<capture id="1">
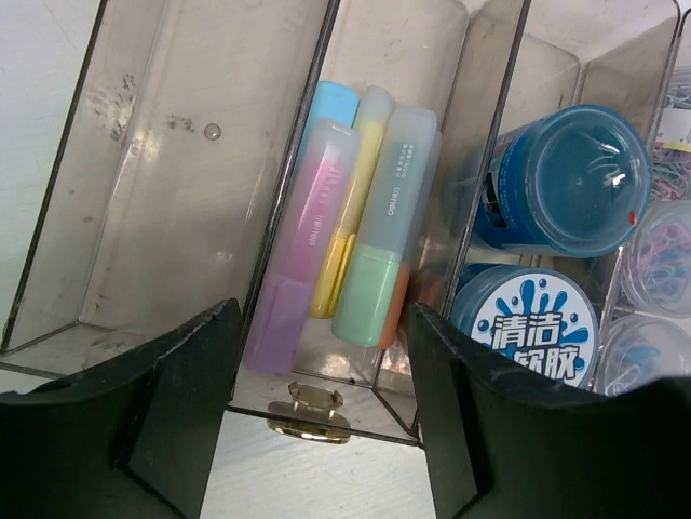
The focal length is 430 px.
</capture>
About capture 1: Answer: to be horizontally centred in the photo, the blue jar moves left.
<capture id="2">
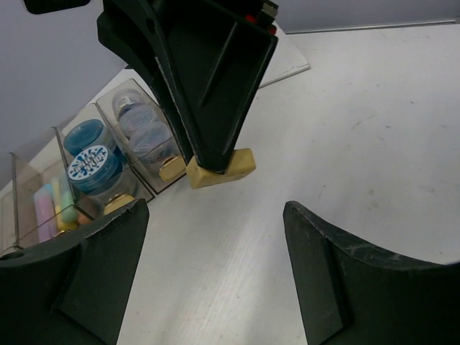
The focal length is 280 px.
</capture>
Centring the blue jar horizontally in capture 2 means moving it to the right.
